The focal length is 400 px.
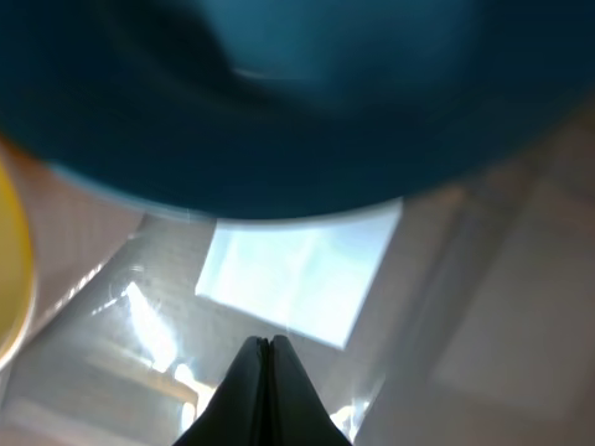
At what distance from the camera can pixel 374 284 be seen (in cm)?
17.9

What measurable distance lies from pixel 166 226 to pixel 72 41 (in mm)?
84

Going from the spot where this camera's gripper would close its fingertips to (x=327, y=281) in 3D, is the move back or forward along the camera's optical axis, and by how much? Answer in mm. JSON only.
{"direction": "forward", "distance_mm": 83}

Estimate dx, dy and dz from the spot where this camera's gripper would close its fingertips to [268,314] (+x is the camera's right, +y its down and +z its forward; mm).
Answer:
(-5, 7, 86)

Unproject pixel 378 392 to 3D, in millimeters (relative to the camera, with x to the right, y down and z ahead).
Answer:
(37, 79, 190)

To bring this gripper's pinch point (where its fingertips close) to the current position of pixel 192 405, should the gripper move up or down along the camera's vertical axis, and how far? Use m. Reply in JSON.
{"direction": "down", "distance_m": 0.054}

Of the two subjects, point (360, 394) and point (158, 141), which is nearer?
point (158, 141)

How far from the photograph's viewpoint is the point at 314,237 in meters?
0.174

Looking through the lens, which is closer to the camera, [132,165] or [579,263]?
[132,165]

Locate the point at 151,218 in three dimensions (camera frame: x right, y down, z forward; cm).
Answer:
(-6.5, -0.2, 17.3)

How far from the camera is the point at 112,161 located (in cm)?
8.6

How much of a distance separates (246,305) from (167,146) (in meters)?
0.098

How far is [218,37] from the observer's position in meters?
0.139

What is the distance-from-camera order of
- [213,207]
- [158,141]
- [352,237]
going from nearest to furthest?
[213,207] → [158,141] → [352,237]

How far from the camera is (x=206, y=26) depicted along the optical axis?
0.452 ft

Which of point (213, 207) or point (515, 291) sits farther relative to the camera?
point (515, 291)

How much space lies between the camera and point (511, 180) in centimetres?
17.6

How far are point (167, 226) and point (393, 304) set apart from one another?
0.345ft

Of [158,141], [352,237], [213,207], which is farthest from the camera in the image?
[352,237]

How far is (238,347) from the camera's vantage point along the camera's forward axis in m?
0.184

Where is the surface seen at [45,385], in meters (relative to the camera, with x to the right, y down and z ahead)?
(-0.126, 0.082, 0.190)

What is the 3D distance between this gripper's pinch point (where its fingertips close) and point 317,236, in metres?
0.086

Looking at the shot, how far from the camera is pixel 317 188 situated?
87 mm

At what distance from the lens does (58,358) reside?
0.613 feet

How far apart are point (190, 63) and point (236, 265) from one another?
85 mm

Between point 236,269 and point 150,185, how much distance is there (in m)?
0.097

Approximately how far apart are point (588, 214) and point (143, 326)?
0.659 feet
